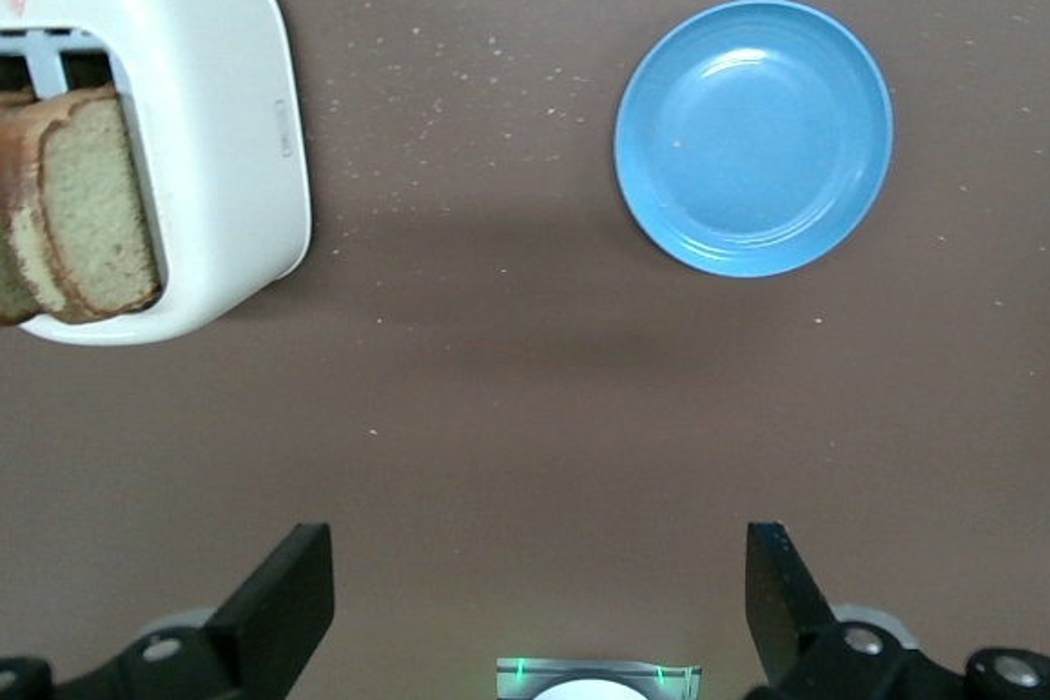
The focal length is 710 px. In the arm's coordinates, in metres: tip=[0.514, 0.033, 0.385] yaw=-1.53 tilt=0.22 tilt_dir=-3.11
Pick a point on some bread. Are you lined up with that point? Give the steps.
Bread: at (75, 227)
Going straight down, the gripper lands at: (573, 197)
Error right in the image ~ -0.226 m
Error up in the image ~ 0.034 m (measured parallel to the ground, though from here the point appears below the landing spot)
Image right, in the arm's axes = (cos(yaw), sin(yaw)) = (cos(-1.53), sin(-1.53)) = (0.041, -0.999)
Image up, in the arm's axes = (-sin(yaw), cos(yaw)) = (0.999, 0.041)
Move = error right * image right + error up * image up = -0.226 * (0.041, -0.999) + 0.034 * (0.999, 0.041) = (0.025, 0.227) m
Goal = tip + move = (0.514, 0.033) + (0.025, 0.227) = (0.539, 0.260) m
Length of the move = sqrt(0.025**2 + 0.227**2) = 0.228 m
Lined up (within 0.02 m)? 0.228 >= 0.02, so no
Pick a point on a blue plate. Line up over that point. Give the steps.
Blue plate: at (755, 115)
Going straight down, the gripper lands at: (573, 197)
Error right in the image ~ 0.134 m
Error up in the image ~ 0.060 m
Image right, in the arm's axes = (cos(yaw), sin(yaw)) = (cos(-1.53), sin(-1.53)) = (0.041, -0.999)
Image up, in the arm's axes = (-sin(yaw), cos(yaw)) = (0.999, 0.041)
Move = error right * image right + error up * image up = 0.134 * (0.041, -0.999) + 0.060 * (0.999, 0.041) = (0.065, -0.131) m
Goal = tip + move = (0.514, 0.033) + (0.065, -0.131) = (0.579, -0.098) m
Length of the move = sqrt(0.065**2 + (-0.131)**2) = 0.146 m
Lined up already (within 0.02 m)? 0.146 >= 0.02, so no
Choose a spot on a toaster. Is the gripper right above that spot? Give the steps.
Toaster: at (167, 20)
Going straight down, the gripper lands at: (573, 197)
Error right in the image ~ -0.201 m
Error up in the image ~ 0.125 m
Image right, in the arm's axes = (cos(yaw), sin(yaw)) = (cos(-1.53), sin(-1.53)) = (0.041, -0.999)
Image up, in the arm's axes = (-sin(yaw), cos(yaw)) = (0.999, 0.041)
Move = error right * image right + error up * image up = -0.201 * (0.041, -0.999) + 0.125 * (0.999, 0.041) = (0.117, 0.206) m
Goal = tip + move = (0.514, 0.033) + (0.117, 0.206) = (0.631, 0.239) m
Length of the move = sqrt(0.117**2 + 0.206**2) = 0.237 m
Lined up (within 0.02 m)? 0.237 >= 0.02, so no
